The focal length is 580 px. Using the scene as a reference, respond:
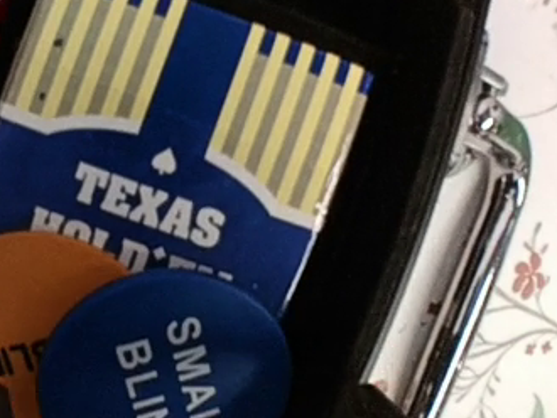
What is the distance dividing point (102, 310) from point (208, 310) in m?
0.019

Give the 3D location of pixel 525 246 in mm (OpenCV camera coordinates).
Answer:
(71, 12, 156)

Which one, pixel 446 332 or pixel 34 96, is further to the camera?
pixel 446 332

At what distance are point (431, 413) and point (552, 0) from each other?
120mm

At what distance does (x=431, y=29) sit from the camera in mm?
109

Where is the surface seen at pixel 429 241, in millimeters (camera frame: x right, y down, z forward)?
(39, 9, 148)

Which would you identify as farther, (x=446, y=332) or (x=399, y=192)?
(x=446, y=332)

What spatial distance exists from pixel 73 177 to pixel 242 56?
0.038 m

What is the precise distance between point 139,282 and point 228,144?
30 mm

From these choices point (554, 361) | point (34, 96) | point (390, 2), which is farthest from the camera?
point (554, 361)

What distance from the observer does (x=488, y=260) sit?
0.471ft

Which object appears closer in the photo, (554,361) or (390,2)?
(390,2)

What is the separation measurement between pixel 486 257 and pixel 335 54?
0.226ft

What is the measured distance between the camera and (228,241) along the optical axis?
0.107 metres

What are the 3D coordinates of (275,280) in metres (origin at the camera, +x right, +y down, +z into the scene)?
(0.000, 0.014, 0.110)

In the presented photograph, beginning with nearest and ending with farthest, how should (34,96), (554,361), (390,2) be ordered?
1. (34,96)
2. (390,2)
3. (554,361)

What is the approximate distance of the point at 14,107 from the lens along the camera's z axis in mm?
94

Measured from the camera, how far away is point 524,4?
14.8 centimetres

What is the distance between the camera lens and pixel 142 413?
0.101 m

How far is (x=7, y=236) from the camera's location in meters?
0.095

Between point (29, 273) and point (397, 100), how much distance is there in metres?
0.078

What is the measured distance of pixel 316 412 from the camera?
0.108 metres

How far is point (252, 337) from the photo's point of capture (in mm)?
105
